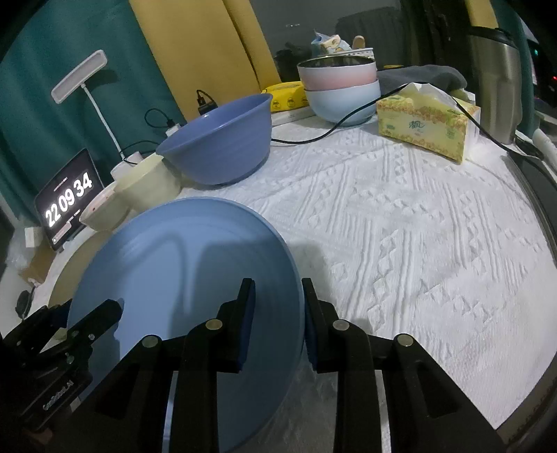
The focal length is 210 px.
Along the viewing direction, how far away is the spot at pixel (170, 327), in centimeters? 13.0 cm
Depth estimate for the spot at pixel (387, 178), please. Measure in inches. 7.1 in
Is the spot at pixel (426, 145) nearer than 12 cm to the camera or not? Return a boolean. false
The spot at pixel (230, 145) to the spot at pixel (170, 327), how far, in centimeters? 17.6 cm
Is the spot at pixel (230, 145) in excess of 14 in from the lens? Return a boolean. false
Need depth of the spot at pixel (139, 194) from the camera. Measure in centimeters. 24.7 cm
